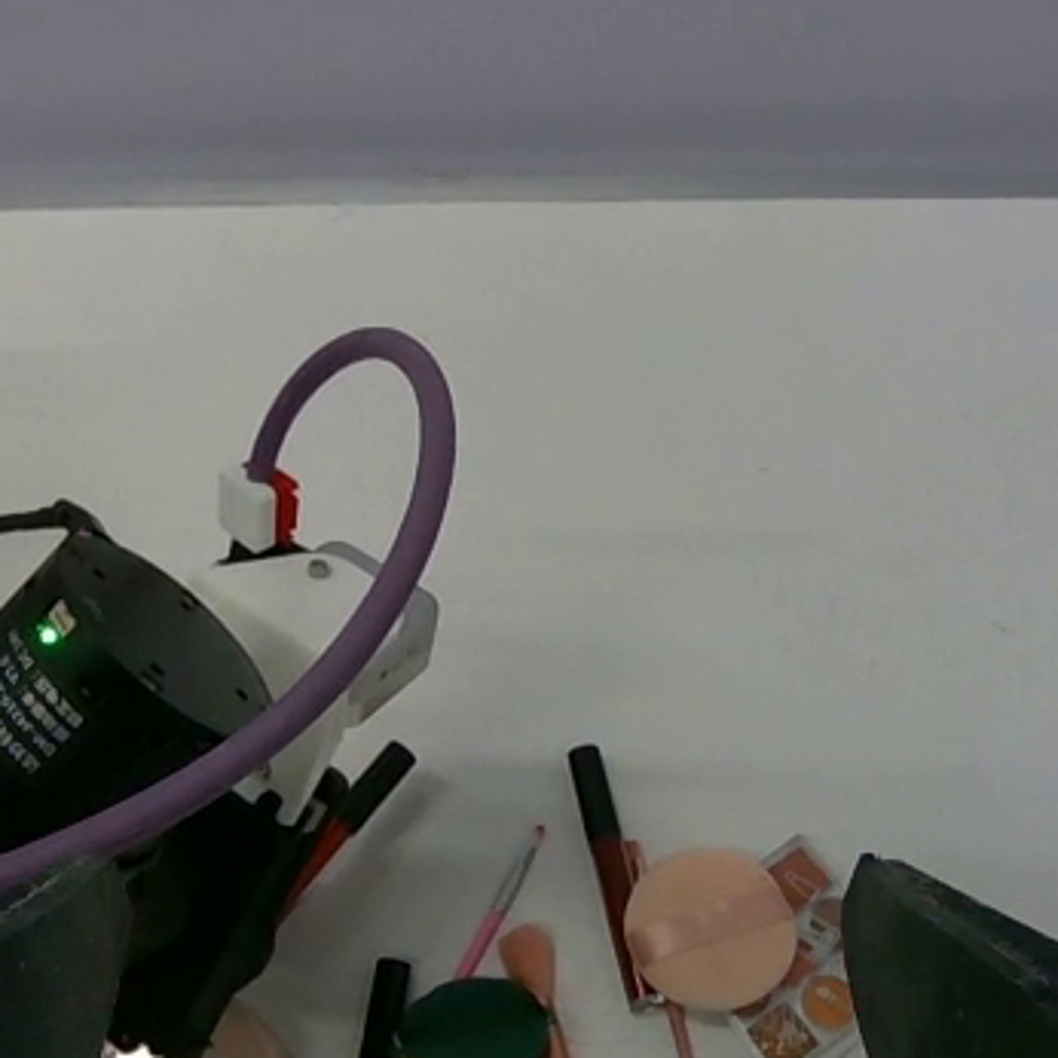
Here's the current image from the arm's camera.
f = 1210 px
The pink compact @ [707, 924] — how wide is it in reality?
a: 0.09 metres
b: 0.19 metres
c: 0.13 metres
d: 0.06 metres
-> d
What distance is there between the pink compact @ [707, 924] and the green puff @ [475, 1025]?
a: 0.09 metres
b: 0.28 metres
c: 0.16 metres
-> a
